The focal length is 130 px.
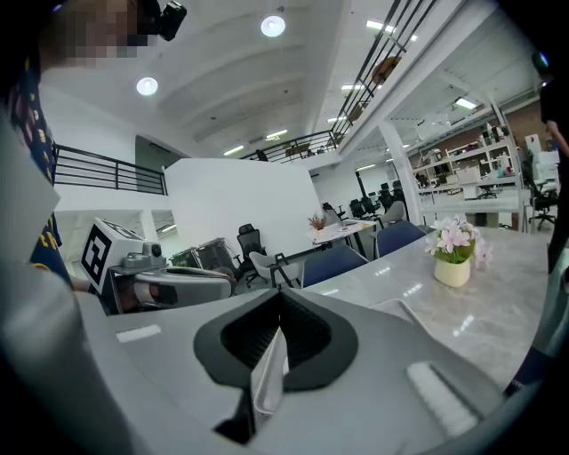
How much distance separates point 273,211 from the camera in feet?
10.51

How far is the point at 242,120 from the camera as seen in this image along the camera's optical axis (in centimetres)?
530.2

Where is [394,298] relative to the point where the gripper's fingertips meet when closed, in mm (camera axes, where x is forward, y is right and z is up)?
(227, 371, -188)

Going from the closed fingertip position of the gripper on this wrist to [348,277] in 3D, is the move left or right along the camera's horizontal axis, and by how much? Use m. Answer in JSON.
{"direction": "right", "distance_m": 0.317}

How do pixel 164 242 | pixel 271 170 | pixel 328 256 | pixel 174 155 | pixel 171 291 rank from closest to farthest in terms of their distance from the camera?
1. pixel 171 291
2. pixel 328 256
3. pixel 271 170
4. pixel 164 242
5. pixel 174 155

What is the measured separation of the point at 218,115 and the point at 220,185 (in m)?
4.16

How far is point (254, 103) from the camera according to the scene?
4.62 metres

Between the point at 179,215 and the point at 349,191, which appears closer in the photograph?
the point at 179,215

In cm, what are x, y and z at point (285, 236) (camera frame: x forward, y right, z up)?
(320.9, 7.8, -29.8)

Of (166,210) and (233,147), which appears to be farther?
(233,147)

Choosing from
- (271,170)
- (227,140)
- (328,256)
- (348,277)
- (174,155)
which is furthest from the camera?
(227,140)

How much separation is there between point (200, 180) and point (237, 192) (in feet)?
3.87

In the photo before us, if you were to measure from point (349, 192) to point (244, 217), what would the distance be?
4714mm

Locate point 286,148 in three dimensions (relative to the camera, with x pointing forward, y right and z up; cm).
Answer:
(488.4, 16.3, 295.8)

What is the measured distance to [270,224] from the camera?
3.21 metres

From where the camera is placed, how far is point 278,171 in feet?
10.48

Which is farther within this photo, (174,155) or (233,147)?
(233,147)

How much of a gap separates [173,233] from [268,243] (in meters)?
3.47

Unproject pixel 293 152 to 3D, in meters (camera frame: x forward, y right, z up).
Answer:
(4.870, 0.437, 2.794)

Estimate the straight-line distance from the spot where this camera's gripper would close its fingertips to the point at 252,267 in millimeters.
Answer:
2723

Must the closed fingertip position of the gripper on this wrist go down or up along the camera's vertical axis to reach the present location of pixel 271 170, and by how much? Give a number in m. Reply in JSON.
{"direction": "up", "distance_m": 1.392}

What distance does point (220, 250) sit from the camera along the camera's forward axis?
113.17 inches

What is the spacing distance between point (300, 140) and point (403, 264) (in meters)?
5.85

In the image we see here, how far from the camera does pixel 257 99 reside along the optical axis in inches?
175.60

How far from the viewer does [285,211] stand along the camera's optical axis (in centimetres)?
320.4

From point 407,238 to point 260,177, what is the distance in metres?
3.12

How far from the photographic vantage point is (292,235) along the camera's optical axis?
3.21 meters
